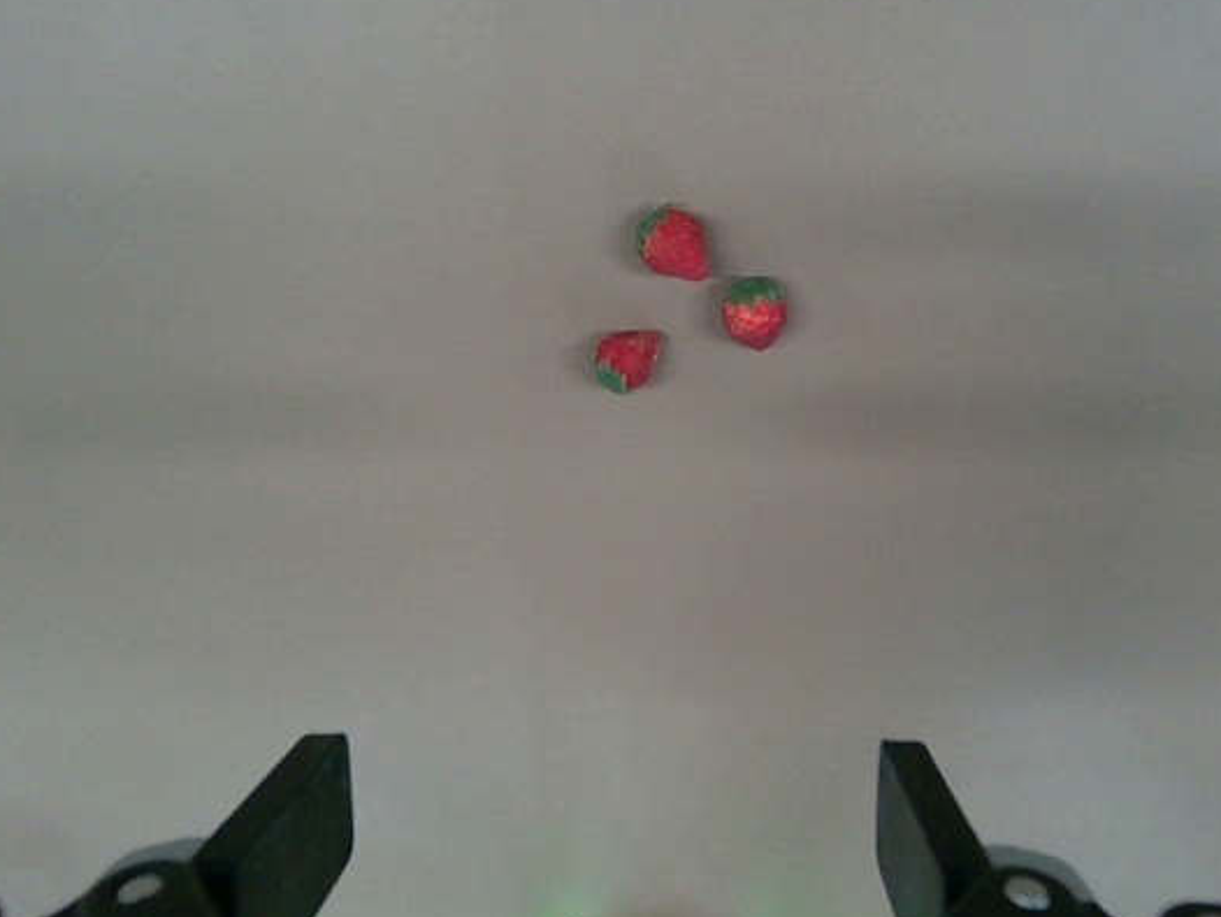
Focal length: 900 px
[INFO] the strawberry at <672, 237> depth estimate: 42.1 cm.
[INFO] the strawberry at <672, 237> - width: 3.2 cm.
